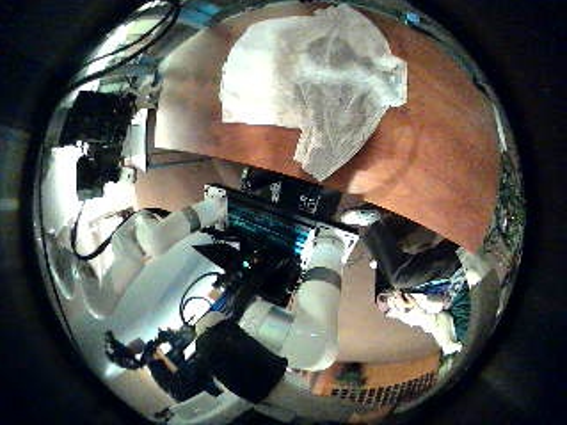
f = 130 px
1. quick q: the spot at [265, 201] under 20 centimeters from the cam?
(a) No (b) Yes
a
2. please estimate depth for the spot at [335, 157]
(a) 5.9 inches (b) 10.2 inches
b
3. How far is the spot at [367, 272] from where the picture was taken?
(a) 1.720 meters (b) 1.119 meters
b
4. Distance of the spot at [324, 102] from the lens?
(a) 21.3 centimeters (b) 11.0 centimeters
a
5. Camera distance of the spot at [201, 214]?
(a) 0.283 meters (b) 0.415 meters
b
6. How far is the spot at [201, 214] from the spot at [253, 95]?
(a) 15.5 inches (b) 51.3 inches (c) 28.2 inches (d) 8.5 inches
a
